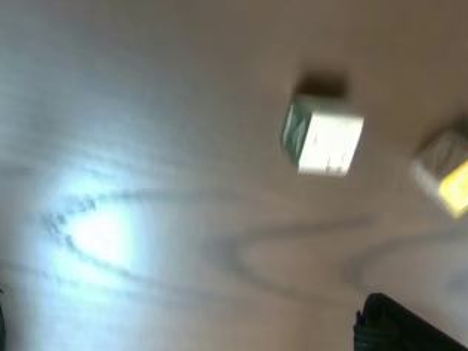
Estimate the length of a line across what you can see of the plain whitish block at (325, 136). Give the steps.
True size ≈ 4.1 cm
Opposite edges: (283, 128), (357, 143)
Apparent size = √((357 - 283)² + (143 - 128)²) = 76 px
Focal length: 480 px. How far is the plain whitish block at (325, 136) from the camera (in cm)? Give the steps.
Depth = focal length × true size / apparent size = 480 × 4.1 / 76 = 25.9 cm
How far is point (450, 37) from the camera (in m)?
0.273
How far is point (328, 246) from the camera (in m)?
0.325
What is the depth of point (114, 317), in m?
0.321
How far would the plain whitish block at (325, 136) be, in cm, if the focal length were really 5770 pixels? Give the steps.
Depth = focal length × true size / apparent size = 5770 × 4.1 / 76 = 311.3 cm
